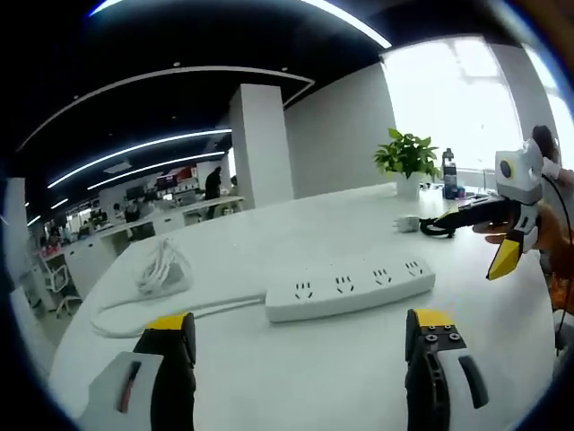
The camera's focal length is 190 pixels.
Less than 30cm from the camera: is that where the point at (338, 316) is? yes
Less than 7.4cm from the camera: is that where the point at (236, 361) is? no
Less than 100cm from the camera: is that where the point at (175, 136) is? no
Less than 400cm from the camera: is that where the point at (375, 144) is? yes
